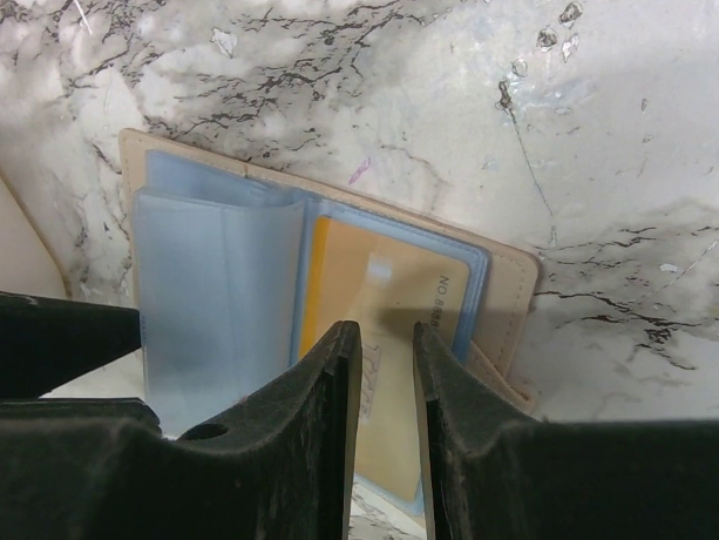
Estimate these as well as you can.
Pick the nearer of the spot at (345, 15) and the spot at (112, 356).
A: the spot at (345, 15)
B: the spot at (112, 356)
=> A
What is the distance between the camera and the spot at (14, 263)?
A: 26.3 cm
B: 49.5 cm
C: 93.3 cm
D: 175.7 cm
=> A
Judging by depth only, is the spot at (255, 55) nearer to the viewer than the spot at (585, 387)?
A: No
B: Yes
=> A
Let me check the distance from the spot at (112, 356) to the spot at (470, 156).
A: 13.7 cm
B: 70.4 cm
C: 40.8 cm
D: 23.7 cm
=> A
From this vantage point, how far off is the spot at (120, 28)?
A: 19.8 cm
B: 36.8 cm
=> A
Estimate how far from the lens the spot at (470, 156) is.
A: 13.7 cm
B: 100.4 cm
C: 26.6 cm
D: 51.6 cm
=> A
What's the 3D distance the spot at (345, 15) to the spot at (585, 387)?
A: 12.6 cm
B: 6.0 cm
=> A
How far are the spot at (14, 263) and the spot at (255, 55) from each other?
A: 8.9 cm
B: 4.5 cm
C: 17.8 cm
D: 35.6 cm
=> C
